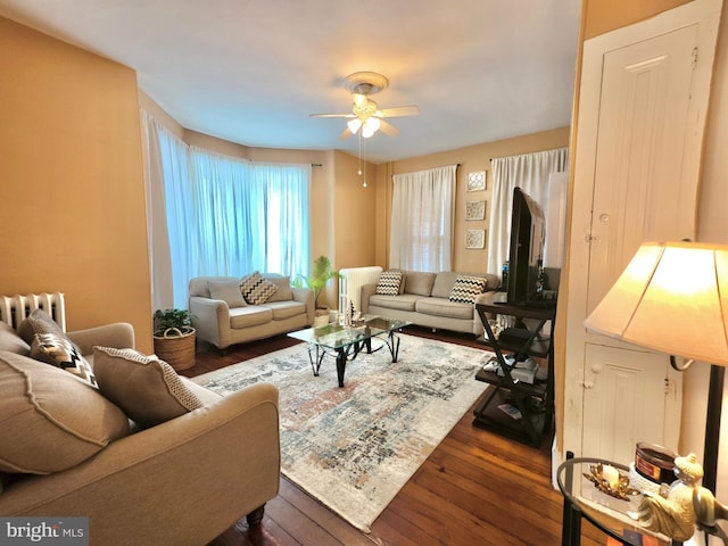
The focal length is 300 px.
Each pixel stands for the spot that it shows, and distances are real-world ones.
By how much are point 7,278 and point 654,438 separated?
3797mm

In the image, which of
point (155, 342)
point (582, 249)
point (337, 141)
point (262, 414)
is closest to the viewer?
point (262, 414)

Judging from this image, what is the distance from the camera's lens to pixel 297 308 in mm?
4043

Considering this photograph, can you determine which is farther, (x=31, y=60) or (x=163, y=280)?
(x=163, y=280)

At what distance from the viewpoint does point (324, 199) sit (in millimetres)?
4988

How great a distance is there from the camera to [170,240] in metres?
3.46

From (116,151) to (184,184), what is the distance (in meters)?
1.24

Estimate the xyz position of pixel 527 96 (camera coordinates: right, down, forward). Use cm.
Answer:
(158, -171, 292)

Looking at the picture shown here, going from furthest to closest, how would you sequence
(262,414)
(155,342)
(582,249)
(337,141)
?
(337,141), (155,342), (582,249), (262,414)

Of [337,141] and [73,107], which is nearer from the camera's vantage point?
[73,107]

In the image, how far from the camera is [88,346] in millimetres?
2031

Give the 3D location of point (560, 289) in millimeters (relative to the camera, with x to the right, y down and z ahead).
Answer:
(1017, 86, 1565)

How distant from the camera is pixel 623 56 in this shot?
1.28 meters

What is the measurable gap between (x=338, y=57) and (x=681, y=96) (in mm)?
2042

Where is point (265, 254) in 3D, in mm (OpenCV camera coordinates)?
(-1531, -292, 4699)

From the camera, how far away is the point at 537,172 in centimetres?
395

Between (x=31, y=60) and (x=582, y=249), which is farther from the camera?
(x=31, y=60)

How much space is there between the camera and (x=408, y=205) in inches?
205

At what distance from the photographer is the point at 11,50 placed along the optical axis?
78.5 inches

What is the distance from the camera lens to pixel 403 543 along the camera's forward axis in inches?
48.8

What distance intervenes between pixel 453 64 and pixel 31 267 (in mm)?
3453

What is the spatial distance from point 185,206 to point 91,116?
143cm

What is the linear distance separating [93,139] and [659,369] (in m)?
3.82
